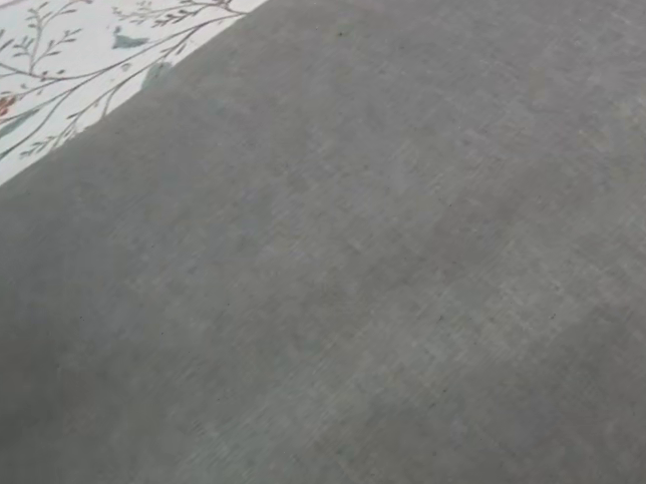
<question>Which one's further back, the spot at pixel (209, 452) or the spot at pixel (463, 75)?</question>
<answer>the spot at pixel (463, 75)</answer>
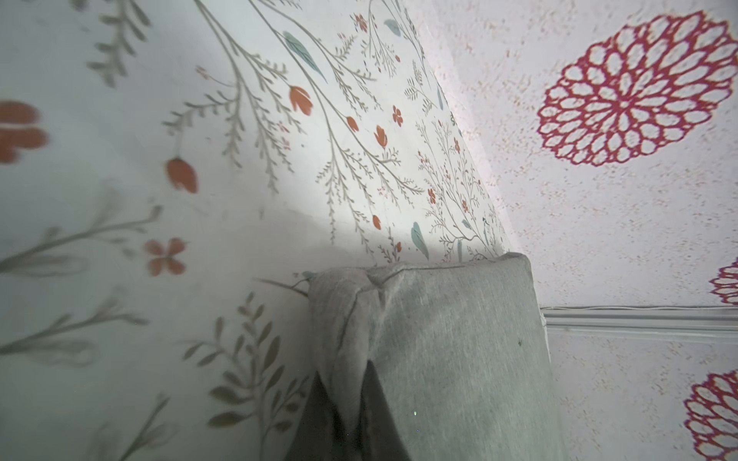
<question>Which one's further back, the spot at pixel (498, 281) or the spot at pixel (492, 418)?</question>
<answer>the spot at pixel (498, 281)</answer>
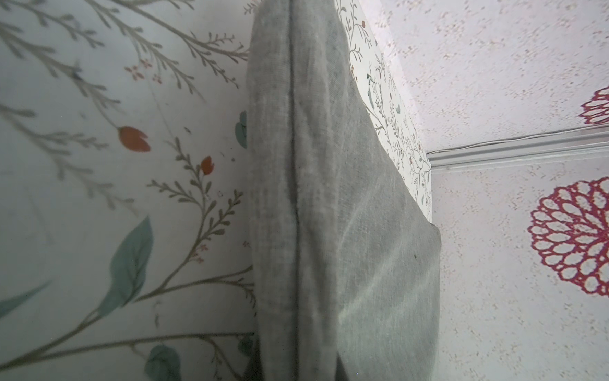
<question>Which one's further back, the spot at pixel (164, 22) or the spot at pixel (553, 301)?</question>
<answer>the spot at pixel (553, 301)</answer>
